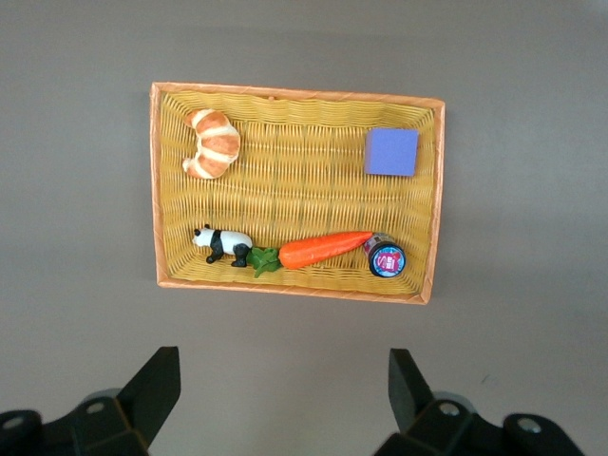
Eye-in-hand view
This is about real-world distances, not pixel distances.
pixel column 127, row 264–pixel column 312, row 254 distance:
11.8 in
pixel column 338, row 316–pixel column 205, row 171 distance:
12.0 in
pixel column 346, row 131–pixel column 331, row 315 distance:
11.4 in
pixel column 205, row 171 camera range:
20.5 in
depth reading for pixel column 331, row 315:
23.4 in
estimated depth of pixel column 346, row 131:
21.6 in
